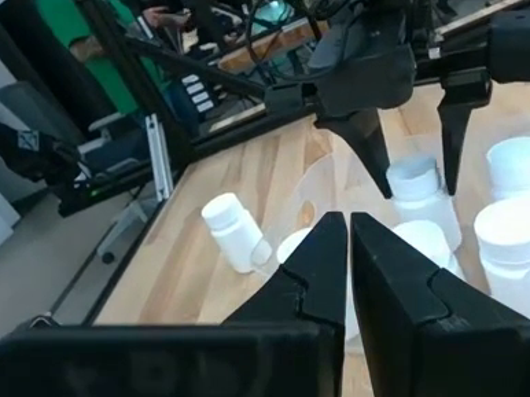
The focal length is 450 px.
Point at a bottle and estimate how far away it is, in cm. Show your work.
Location: (420, 198)
Edges: (399, 216), (449, 196)
Size in the image = √((449 − 399)² + (216 − 196)²) = 54 px
Real size ≈ 3.8 cm
Distance = focal length × real size ÷ size in the image = 450 × 3.8 ÷ 54 = 31.7 cm
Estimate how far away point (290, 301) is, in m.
0.064
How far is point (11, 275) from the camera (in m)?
3.261
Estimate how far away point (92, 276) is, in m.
2.702
